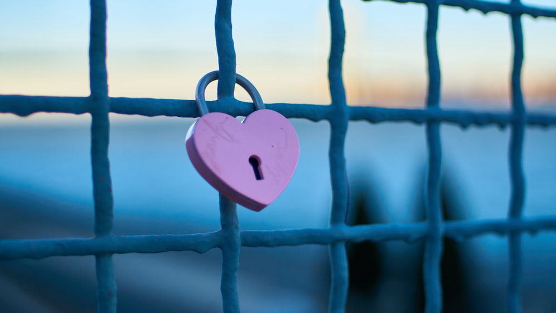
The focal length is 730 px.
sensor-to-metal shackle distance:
287 mm
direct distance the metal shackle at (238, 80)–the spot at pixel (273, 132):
29 mm
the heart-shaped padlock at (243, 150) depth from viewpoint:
263 mm
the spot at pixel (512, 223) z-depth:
370 mm
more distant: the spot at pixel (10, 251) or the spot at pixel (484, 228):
the spot at pixel (484, 228)
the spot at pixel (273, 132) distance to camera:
272 mm
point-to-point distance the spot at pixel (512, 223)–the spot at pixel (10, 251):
241 mm
